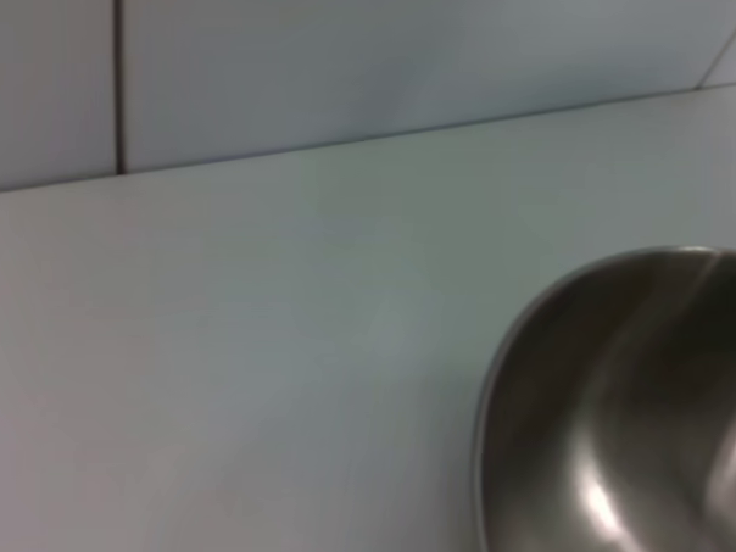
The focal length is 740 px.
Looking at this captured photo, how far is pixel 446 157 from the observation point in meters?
0.418

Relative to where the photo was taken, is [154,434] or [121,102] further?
[121,102]

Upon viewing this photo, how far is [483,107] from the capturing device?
0.438m

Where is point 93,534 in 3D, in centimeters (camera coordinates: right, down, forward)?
(-9.0, 8.5, 24.4)

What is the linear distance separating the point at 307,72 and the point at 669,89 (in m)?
0.284

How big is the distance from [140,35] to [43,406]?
14.9 cm

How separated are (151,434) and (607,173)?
30.3cm

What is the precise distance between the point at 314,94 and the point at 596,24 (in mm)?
174

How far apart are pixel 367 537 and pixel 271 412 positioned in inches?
2.35

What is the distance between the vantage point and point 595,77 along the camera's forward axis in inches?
18.28

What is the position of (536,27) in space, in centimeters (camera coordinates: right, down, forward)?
(9.1, -13.4, 40.5)

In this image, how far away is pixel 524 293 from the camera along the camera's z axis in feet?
1.191

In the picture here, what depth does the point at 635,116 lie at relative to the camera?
0.490 m

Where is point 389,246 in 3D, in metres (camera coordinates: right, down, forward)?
(0.010, -0.014, 0.363)

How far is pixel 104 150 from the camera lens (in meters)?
0.335

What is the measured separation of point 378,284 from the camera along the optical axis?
34.5cm

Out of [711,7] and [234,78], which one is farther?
[711,7]

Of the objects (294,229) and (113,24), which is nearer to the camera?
(113,24)

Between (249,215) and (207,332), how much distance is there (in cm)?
7.2

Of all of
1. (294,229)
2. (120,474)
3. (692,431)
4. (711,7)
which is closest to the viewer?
(120,474)

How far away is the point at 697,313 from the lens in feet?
0.989

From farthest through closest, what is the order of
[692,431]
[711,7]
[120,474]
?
[711,7] → [692,431] → [120,474]

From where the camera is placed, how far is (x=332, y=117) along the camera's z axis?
38.7 cm
